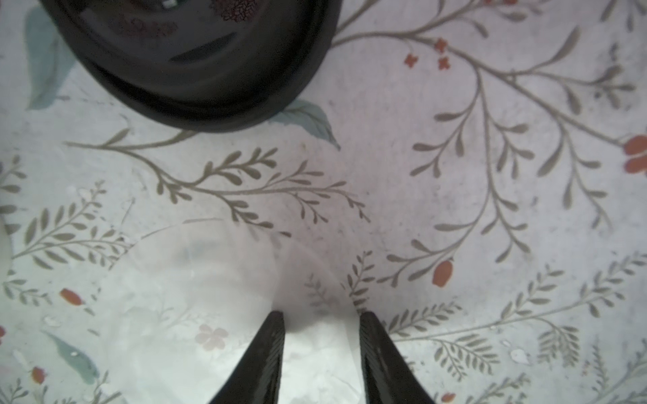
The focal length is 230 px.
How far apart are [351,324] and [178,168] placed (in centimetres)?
9.2

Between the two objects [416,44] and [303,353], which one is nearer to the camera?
[416,44]

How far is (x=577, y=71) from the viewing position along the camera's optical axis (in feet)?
0.24

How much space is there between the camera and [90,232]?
92 millimetres

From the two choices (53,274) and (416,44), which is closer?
(416,44)

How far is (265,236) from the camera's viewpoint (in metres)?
0.09

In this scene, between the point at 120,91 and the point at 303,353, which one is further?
the point at 303,353

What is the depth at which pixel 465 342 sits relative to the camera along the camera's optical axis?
0.326 ft

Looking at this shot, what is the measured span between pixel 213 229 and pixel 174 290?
3.3 cm

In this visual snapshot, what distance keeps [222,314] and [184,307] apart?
0.02 m

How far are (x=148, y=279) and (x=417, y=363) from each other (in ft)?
0.40

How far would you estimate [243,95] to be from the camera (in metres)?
0.07

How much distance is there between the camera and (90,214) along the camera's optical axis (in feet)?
0.29

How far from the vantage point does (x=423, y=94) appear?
0.08 metres

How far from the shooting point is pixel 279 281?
94 millimetres

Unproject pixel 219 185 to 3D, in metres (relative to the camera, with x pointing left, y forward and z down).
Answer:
(0.039, 0.086, -0.004)

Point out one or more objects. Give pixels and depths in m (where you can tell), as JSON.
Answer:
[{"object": "black round lid", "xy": [196, 63]}, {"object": "leak-proof paper", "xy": [210, 297], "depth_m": 0.097}]

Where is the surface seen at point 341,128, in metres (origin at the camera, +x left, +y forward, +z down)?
(-0.007, 0.080, -0.023)
